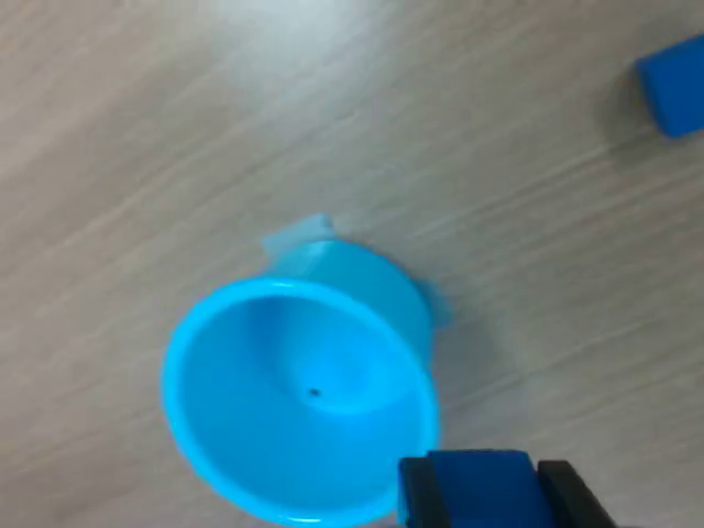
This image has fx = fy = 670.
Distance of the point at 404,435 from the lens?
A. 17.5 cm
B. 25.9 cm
B

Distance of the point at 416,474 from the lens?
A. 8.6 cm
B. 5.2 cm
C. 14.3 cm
C

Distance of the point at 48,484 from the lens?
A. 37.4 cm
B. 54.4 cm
A

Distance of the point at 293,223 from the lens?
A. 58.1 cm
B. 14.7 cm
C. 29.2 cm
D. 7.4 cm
C

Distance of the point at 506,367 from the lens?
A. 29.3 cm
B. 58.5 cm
A

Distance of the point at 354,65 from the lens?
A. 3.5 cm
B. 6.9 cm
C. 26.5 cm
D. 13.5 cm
C

